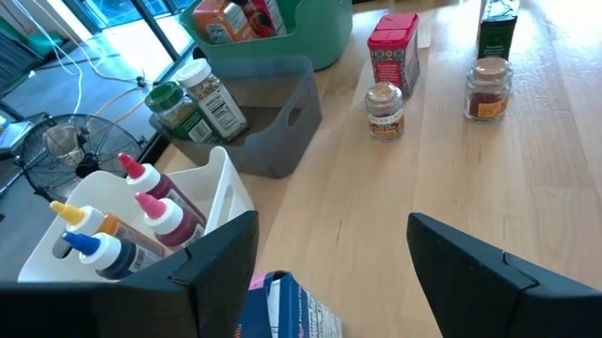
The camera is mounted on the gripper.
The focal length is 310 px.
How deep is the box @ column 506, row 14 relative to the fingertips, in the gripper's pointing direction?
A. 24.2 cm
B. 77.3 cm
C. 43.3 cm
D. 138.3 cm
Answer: A.
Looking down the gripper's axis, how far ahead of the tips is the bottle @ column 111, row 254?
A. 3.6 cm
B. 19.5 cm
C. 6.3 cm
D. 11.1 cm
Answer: D.
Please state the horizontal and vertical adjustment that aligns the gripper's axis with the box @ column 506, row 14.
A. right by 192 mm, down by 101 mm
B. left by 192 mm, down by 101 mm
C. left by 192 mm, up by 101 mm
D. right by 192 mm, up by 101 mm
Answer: D.
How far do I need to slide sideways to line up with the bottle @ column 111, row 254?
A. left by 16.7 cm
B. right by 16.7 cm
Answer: A.
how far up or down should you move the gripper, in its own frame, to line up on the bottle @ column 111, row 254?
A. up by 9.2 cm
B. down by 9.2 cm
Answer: B.
